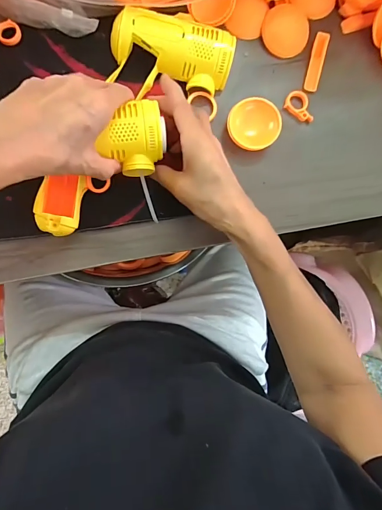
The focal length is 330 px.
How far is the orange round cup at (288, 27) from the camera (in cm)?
37.7
